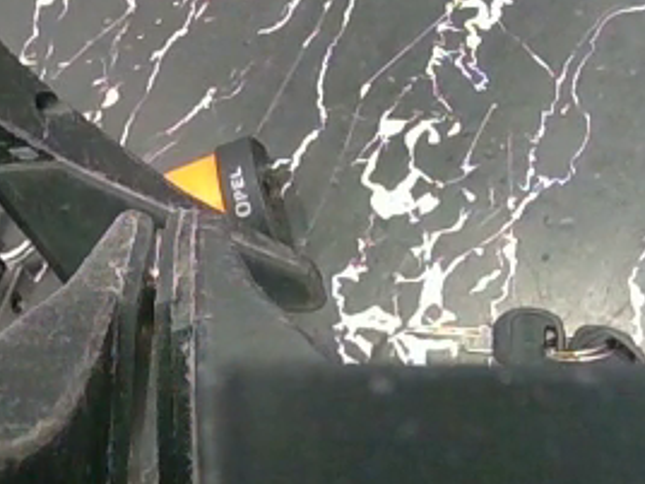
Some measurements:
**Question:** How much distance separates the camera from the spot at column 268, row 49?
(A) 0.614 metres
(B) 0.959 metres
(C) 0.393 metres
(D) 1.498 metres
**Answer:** C

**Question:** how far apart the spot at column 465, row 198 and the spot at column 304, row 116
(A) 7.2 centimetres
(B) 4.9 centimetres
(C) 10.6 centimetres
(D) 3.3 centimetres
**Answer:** A

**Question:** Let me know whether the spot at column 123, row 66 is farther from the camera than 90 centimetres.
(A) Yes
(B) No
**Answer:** B

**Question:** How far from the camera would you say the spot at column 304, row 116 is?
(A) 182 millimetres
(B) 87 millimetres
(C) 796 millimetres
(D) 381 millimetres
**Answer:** D

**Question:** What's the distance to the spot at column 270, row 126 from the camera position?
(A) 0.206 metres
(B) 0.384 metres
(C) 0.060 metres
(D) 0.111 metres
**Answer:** B

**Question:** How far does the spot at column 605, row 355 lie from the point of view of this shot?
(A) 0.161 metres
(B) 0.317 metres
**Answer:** B

